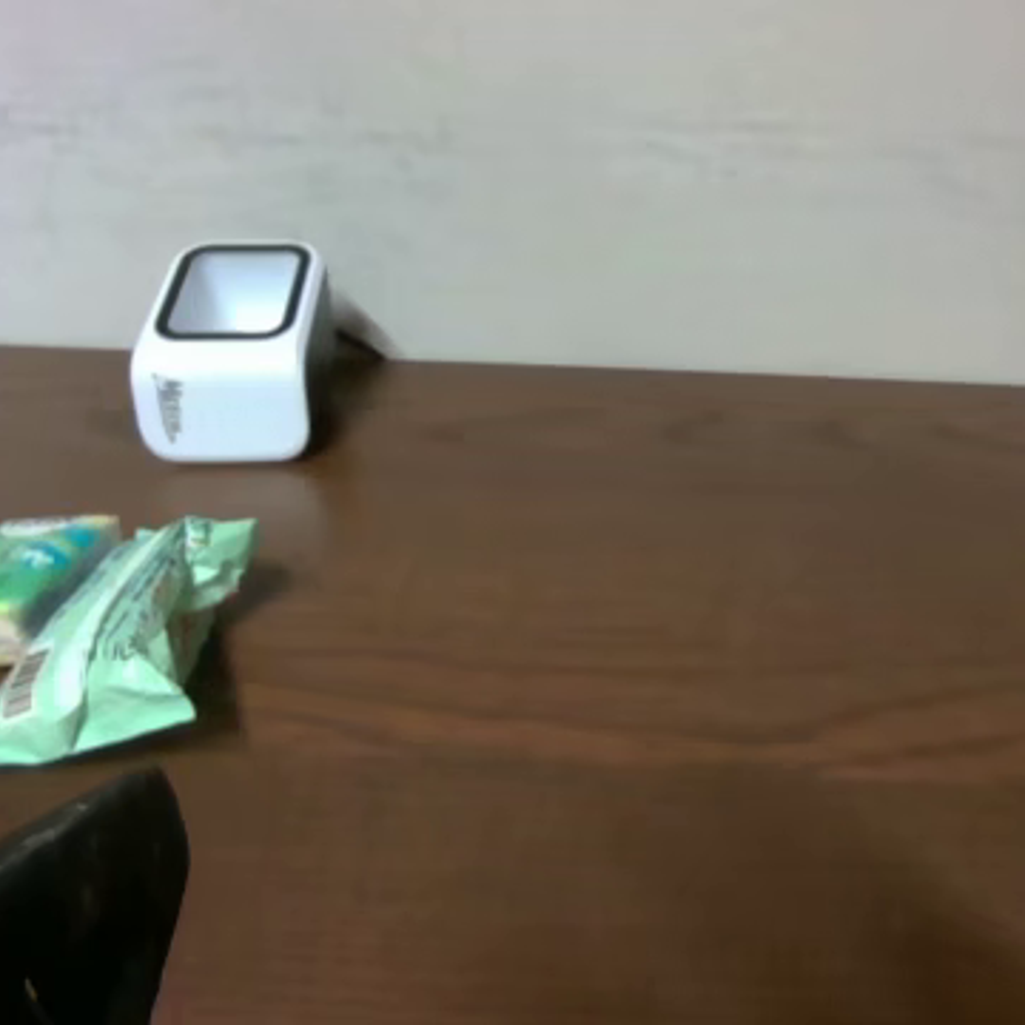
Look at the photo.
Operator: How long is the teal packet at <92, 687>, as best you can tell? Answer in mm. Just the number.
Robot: 104
